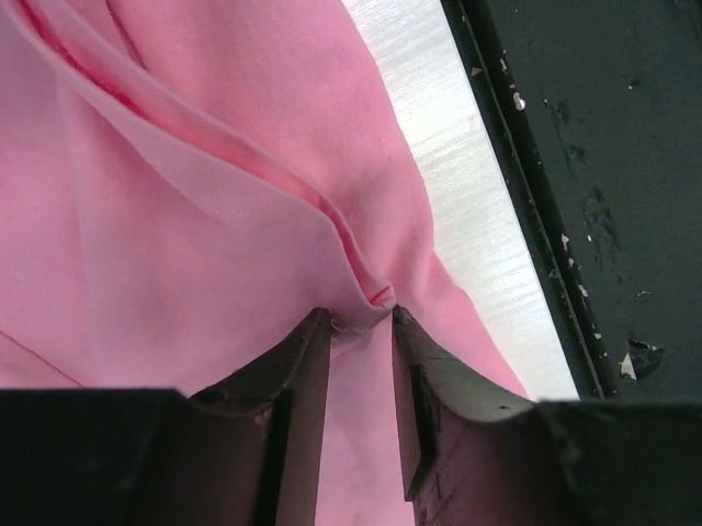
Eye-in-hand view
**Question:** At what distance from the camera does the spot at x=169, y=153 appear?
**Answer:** approx. 13.5 cm

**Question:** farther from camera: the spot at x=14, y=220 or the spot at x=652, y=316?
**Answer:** the spot at x=652, y=316

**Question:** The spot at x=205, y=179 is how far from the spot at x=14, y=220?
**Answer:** approx. 6.9 cm

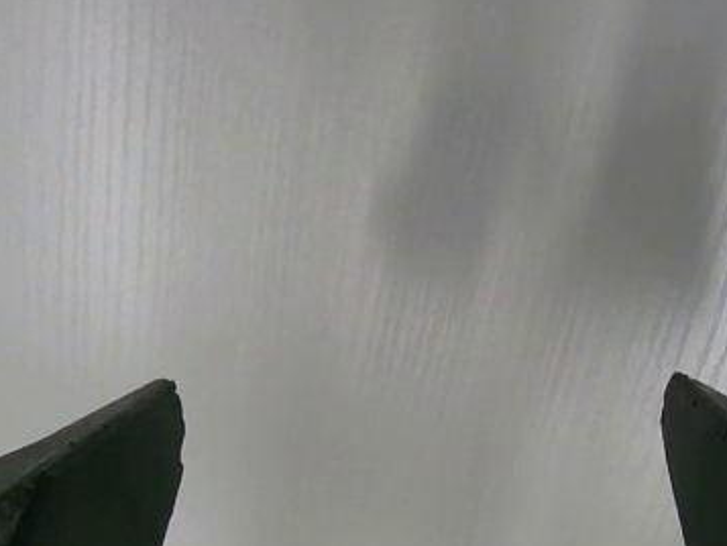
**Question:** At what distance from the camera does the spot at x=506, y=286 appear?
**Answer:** approx. 21.2 cm

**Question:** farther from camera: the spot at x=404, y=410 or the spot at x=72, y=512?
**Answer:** the spot at x=404, y=410

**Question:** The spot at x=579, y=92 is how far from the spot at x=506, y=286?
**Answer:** approx. 5.4 cm

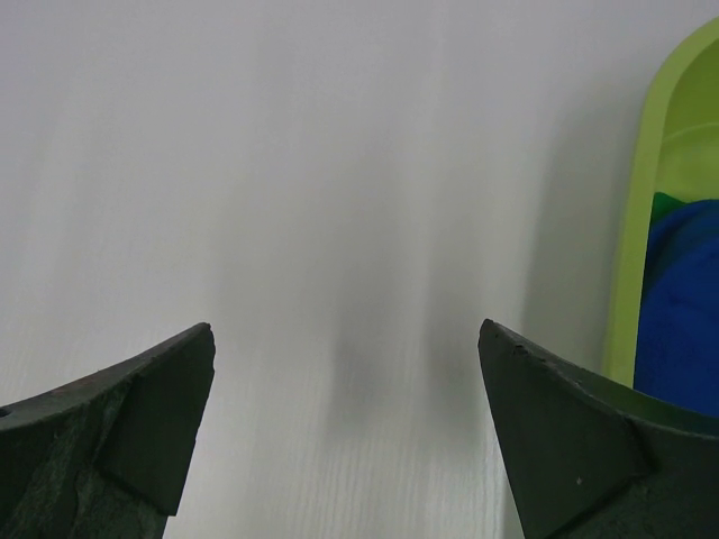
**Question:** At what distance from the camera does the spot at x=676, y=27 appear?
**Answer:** approx. 26.6 cm

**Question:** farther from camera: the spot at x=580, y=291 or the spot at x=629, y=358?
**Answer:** the spot at x=580, y=291

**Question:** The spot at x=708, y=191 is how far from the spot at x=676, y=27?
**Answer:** approx. 11.0 cm

